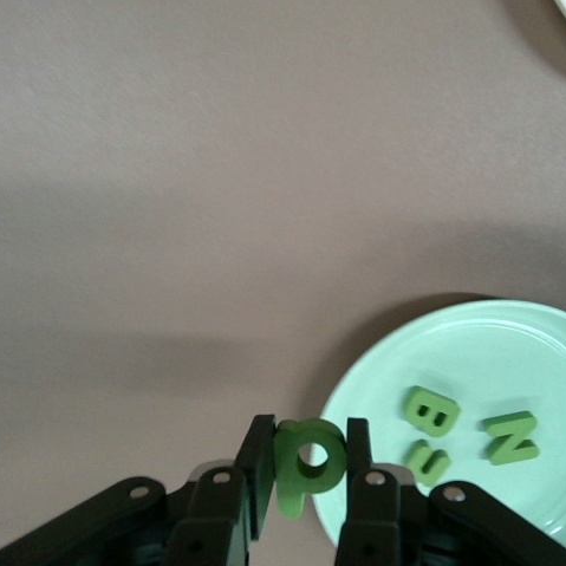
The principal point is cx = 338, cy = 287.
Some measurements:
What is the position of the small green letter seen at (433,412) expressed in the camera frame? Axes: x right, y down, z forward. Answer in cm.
5.5, 7.3, 26.7

